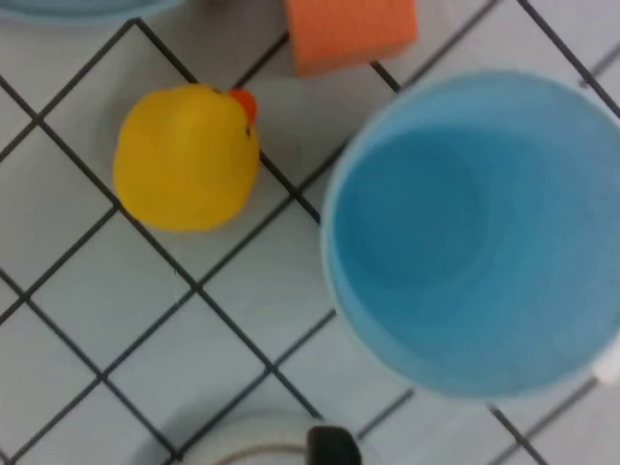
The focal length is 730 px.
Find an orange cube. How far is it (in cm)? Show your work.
Position in the image: (335, 33)
Endpoints: (291, 37), (415, 37)
Size in pixels = 415 - 291 = 124 px
True size ~ 3.9 cm
Depth = focal length * true size / size in pixels = 730 * 3.9 / 124 = 23.0 cm
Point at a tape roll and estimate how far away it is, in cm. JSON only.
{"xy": [247, 439], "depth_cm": 26.7}
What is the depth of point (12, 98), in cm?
27.6
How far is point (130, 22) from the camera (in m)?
0.272
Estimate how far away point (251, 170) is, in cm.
25.4
